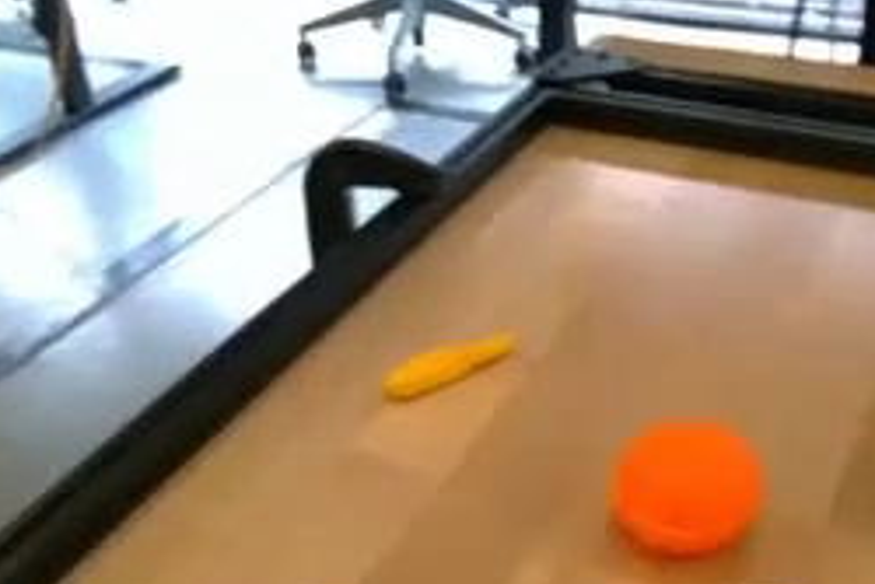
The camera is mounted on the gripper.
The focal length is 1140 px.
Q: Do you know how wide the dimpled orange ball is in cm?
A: 5.1 centimeters.
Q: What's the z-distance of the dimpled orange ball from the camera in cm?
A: 39.7 centimeters.
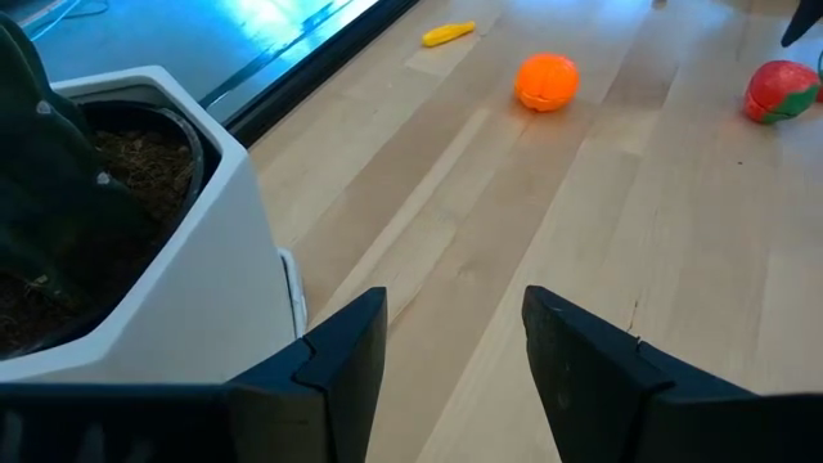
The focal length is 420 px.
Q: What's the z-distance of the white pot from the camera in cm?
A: 14.2 centimeters.
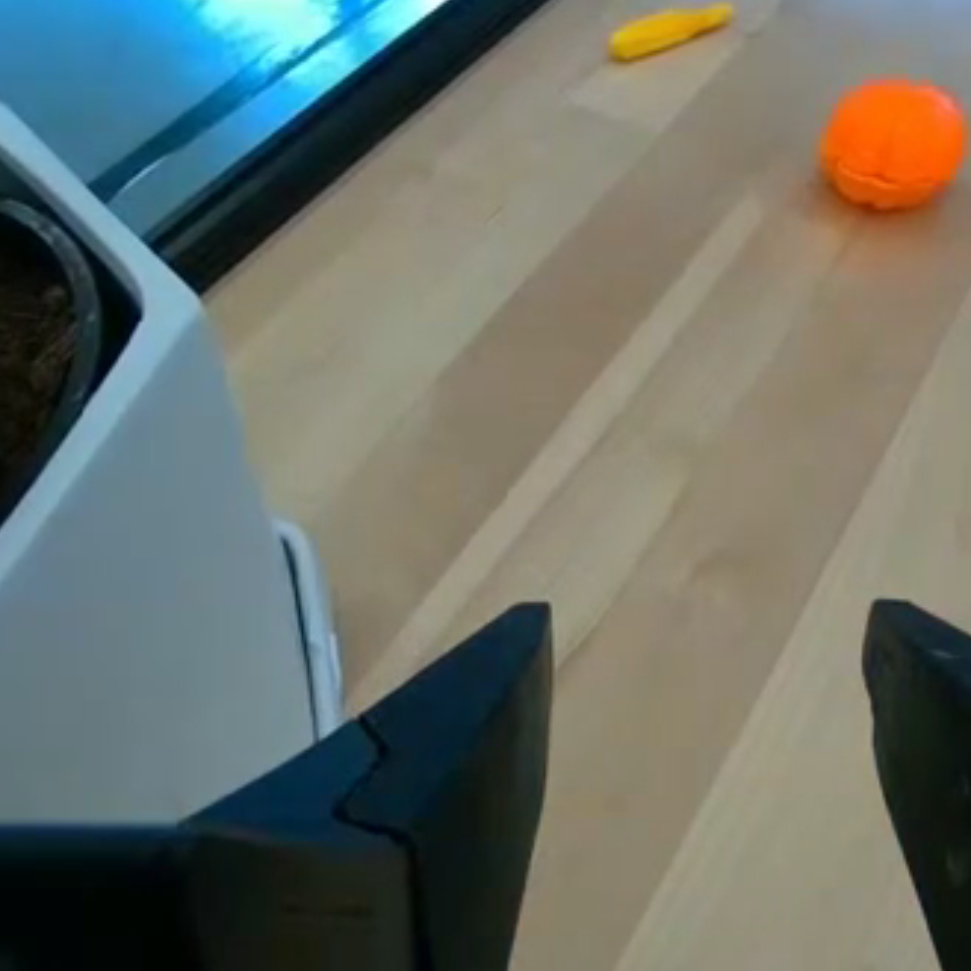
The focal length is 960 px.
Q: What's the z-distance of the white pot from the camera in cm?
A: 14.4 centimeters.
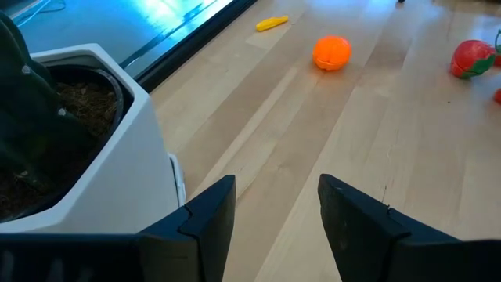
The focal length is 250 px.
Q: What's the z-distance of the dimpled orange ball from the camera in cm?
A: 34.7 centimeters.
